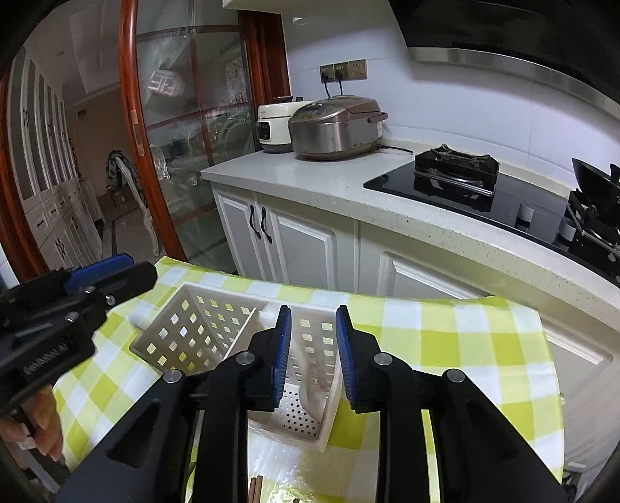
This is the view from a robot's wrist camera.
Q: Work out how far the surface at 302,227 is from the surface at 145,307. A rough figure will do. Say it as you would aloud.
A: Forty-four centimetres
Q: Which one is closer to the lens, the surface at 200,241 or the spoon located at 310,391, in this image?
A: The spoon located at 310,391
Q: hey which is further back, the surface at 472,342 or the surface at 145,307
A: The surface at 145,307
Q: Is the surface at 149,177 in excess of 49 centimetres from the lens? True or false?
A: True
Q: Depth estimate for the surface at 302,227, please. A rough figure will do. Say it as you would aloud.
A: Sixty-five centimetres
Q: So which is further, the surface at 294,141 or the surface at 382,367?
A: The surface at 294,141
